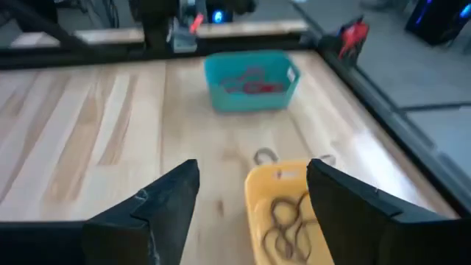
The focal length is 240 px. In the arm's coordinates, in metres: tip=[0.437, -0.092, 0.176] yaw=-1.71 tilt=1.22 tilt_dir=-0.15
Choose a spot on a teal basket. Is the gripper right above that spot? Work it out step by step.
Teal basket: at (251, 79)
Spot straight below the gripper: below the picture
Error right in the picture ≈ 0.024 m
Error up in the picture ≈ 0.344 m
Picture right, in the arm's axes = (cos(yaw), sin(yaw)) = (cos(-1.71), sin(-1.71)) = (-0.139, -0.990)
Picture up, in the arm's axes = (-sin(yaw), cos(yaw)) = (0.990, -0.139)
Move = error right · picture right + error up · picture up = 0.024 · (-0.139, -0.990) + 0.344 · (0.990, -0.139) = (0.337, -0.072) m
Goal = tip + move = (0.437, -0.092) + (0.337, -0.072) = (0.774, -0.164) m
Distance to move = √(0.337² + (-0.072)²) = 0.345 m
Lined up (within 0.02 m)? 0.345 ≥ 0.02, so no
